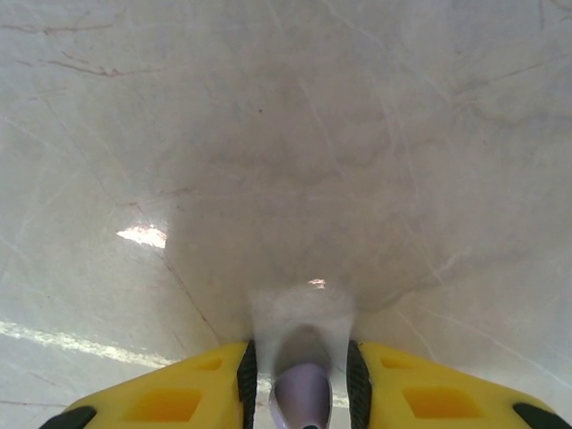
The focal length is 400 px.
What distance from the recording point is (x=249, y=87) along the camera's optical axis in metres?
0.066

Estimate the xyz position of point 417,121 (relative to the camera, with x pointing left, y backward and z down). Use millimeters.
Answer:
(-22, -67, -16)

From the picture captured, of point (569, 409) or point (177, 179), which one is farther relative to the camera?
point (569, 409)

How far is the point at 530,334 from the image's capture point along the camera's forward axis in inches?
3.43

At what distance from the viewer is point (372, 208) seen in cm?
7.5

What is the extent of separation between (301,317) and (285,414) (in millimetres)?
21

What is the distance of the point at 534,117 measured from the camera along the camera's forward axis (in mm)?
66

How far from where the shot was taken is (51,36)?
6.4 cm

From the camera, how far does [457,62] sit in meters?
0.063

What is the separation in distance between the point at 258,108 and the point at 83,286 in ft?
0.176

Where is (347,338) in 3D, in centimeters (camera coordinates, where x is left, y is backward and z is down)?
(-1.4, -8.9, 2.8)

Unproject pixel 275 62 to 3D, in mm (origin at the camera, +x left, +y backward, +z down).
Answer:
(2, -64, -24)

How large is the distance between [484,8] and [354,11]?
20 mm

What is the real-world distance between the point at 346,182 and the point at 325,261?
0.057 ft

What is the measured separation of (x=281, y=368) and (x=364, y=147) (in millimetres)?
55

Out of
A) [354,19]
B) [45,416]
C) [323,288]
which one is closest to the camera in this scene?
[354,19]

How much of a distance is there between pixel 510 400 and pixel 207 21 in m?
0.076

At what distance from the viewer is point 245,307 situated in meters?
0.086

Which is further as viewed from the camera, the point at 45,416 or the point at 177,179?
the point at 45,416

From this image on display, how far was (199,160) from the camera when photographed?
0.072m

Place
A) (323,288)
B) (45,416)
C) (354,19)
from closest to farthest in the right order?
(354,19) < (323,288) < (45,416)

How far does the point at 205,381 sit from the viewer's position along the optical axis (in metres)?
0.072
